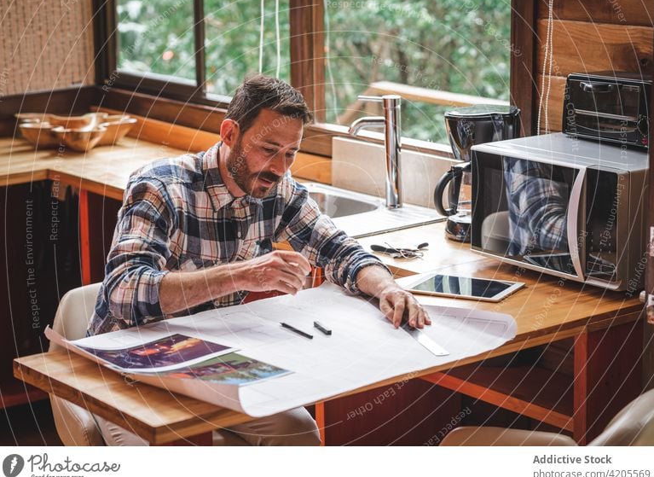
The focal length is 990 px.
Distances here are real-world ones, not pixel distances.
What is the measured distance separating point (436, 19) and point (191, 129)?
275cm

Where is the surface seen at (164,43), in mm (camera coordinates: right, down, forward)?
(-1030, -1230, 6262)

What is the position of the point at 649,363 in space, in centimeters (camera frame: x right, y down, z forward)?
(64, 25, 198)

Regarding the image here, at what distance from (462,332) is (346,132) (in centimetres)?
144

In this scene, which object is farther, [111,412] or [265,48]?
[265,48]

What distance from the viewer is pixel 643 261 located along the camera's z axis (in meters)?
2.02

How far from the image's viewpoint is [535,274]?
2199 mm

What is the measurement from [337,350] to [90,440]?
1.90 ft

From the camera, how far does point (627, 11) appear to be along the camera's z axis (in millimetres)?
2218

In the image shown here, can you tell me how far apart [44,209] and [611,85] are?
6.64 ft

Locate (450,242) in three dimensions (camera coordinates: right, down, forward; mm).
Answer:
(309, 11, 2477)

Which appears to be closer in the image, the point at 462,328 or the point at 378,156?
the point at 462,328

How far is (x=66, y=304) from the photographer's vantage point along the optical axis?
2.11m

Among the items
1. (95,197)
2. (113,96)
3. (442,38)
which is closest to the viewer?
(95,197)

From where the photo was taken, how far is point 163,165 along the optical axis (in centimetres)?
204

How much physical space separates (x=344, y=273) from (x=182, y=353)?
500 mm

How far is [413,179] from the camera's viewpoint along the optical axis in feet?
9.51

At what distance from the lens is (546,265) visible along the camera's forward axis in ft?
6.98

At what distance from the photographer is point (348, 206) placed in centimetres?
297

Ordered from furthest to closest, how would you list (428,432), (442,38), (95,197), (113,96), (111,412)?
(442,38) → (113,96) → (95,197) → (428,432) → (111,412)

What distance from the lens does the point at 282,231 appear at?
2.22m

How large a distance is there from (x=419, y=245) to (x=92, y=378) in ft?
3.43

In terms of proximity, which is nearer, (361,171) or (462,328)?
(462,328)
